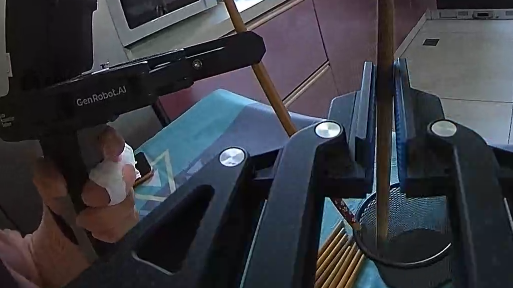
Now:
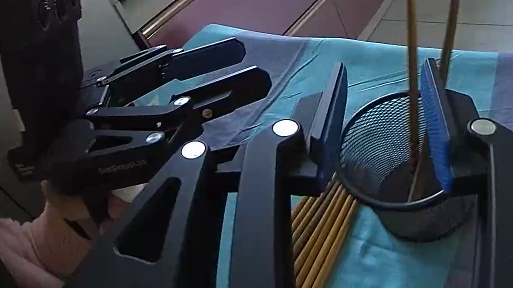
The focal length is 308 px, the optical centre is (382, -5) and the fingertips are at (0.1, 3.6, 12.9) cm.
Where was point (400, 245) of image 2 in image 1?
out of view
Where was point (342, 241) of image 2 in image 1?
out of view
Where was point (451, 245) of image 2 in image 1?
out of view
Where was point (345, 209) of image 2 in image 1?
[353, 263]
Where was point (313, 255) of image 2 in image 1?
out of view
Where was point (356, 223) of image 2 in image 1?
[361, 278]
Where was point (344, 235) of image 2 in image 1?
[350, 287]
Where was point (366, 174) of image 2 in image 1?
[373, 240]
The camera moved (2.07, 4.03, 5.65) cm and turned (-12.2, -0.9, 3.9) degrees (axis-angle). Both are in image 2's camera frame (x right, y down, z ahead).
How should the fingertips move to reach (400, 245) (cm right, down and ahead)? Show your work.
Match in image 1: out of view, so can't triangulate
Estimated depth ~ 18.0 cm
Right of the camera ~ 1.4 cm
Down from the camera ~ 19.4 cm
Offset = (right, down, depth) - fingertips = (1.4, 19.4, 18.0) - (0.1, 3.6, 12.9) = (1.3, 15.8, 5.1) cm
If I closed now, would that point be between the fingertips? no
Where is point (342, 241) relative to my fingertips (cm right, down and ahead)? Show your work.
Match in image 1: out of view, so can't triangulate
Estimated depth ~ 19.0 cm
Right of the camera ~ -3.3 cm
Down from the camera ~ 20.0 cm
Offset = (right, down, depth) - fingertips = (-3.3, 20.0, 19.0) - (0.1, 3.6, 12.9) = (-3.4, 16.4, 6.1) cm
If I closed now, would that point be between the fingertips? no
